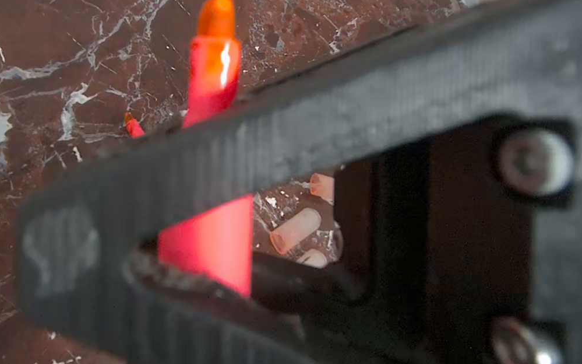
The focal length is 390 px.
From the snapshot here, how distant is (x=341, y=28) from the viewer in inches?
15.77

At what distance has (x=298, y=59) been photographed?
0.354 metres

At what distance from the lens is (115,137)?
0.242 metres

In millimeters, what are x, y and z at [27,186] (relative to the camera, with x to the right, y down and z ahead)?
(-151, 3, 207)

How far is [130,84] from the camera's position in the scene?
10.24 inches

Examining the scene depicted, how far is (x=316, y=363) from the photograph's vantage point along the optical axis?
0.177 feet

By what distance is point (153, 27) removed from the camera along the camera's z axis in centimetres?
28.6

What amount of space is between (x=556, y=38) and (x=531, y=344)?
0.033 m

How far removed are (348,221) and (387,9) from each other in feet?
1.391

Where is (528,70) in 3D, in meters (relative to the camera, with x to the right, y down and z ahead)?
(0.026, -0.012, 0.047)

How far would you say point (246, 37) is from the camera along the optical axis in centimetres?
33.1

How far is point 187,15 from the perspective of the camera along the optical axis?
306 mm

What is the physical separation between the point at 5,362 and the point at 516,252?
0.720 feet

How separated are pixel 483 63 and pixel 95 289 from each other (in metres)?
0.053

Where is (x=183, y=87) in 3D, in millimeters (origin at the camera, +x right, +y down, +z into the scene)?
(-82, -66, 282)

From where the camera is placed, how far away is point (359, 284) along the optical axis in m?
0.090
